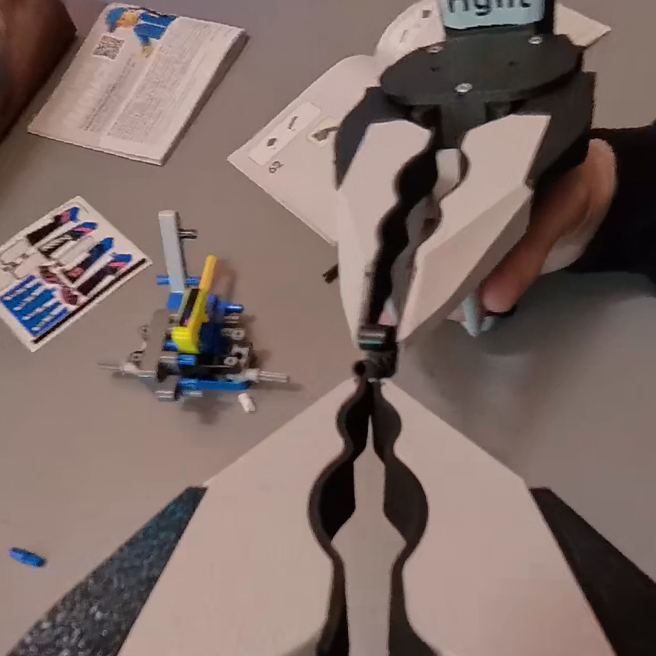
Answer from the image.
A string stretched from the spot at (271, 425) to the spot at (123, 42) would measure 32.1 cm.
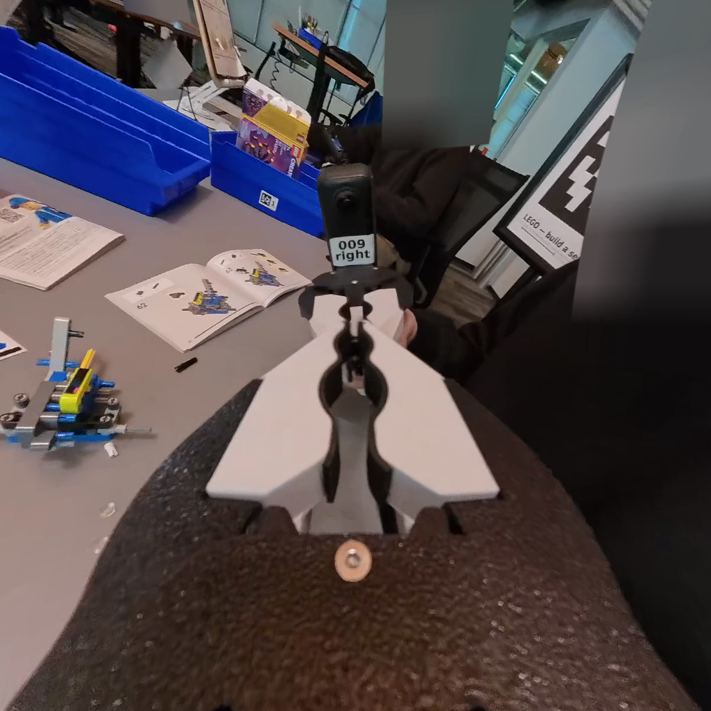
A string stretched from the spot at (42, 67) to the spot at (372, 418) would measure 74.4 cm.
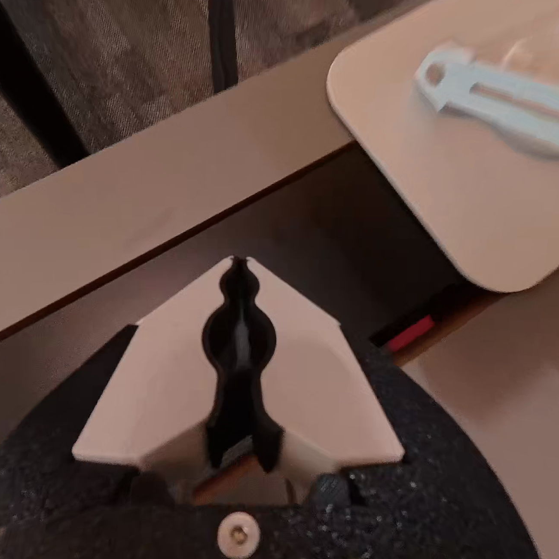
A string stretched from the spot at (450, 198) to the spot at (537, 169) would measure 5.8 cm.
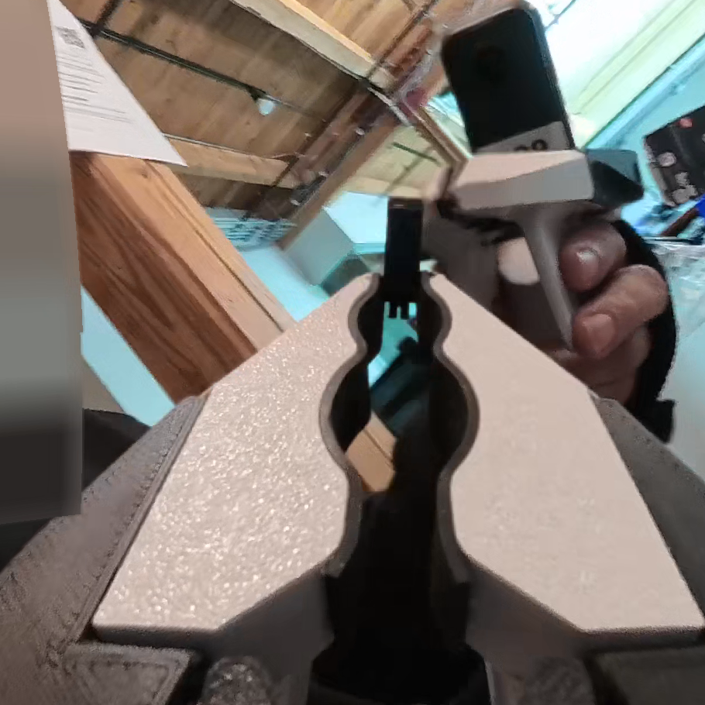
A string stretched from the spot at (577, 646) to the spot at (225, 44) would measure 455.9 cm.
